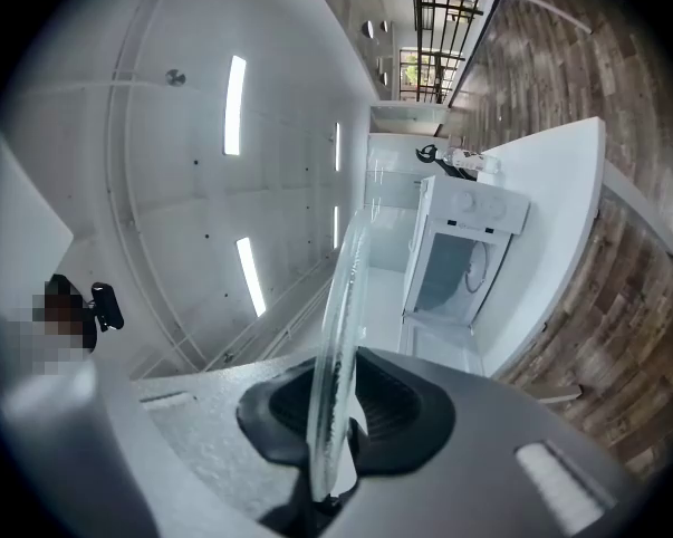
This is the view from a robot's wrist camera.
Point (422, 140) is farther from the camera than point (498, 205) by 316 cm.
Looking through the camera, point (492, 362) is about 28 cm away.
The distance between the lens and point (402, 213) is 453 cm.
In this image, the depth of point (327, 214) is roughly 524 cm.
The actual distance between point (422, 140) and point (498, 205) is close to 488 cm.
Of point (226, 126) and point (191, 278), the one nearer the lens is point (226, 126).
